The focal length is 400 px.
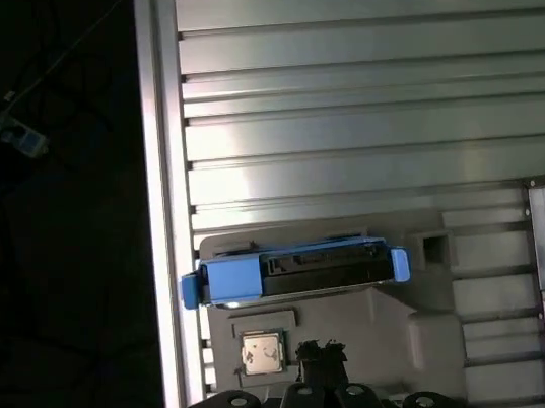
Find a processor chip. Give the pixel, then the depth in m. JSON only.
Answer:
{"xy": [263, 351], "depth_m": 0.328}

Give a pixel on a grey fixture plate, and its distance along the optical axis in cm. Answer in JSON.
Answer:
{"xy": [413, 325], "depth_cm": 20.9}

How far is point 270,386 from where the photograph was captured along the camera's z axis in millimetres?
330

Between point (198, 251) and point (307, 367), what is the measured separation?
232 mm

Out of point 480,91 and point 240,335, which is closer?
point 240,335

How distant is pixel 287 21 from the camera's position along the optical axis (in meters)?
0.37

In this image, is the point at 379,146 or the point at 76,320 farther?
the point at 76,320

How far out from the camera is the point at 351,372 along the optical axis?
1.106 ft

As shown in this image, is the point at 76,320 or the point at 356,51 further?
the point at 76,320

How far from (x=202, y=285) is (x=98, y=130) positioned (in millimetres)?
1139

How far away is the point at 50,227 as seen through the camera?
3.860 ft

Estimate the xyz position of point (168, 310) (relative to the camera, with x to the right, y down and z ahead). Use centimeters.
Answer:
(-9.0, 9.3, 35.1)

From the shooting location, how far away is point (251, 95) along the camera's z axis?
363 mm

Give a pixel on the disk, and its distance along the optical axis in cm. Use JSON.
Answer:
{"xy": [296, 270], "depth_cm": 20.0}

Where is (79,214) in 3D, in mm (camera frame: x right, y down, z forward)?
(-557, 32, 1182)

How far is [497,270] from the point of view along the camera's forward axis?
13.76 inches

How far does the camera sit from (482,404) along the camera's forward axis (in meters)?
0.34

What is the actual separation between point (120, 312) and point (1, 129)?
620 mm

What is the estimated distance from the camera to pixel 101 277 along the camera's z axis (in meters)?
1.17

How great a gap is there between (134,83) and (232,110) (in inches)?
38.31
